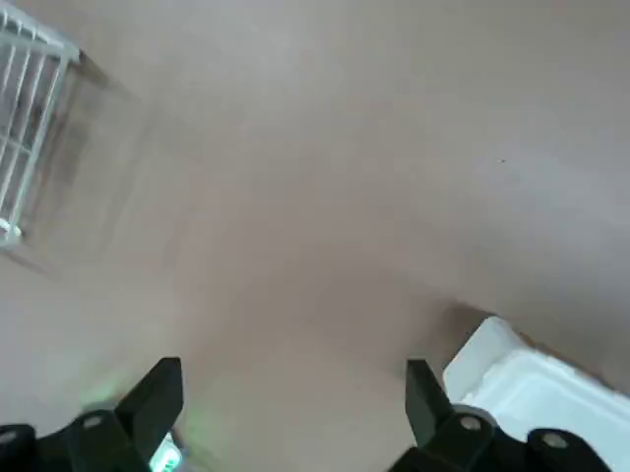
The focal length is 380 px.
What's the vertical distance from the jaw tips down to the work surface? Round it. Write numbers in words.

Forty centimetres.

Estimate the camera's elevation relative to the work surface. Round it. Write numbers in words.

Fifty-three centimetres.

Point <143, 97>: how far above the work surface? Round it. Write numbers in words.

Zero centimetres.

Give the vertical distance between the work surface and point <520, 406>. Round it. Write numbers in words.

Thirteen centimetres.

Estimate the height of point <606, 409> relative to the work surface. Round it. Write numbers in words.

Thirteen centimetres.

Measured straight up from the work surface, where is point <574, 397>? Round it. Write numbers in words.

Fourteen centimetres.

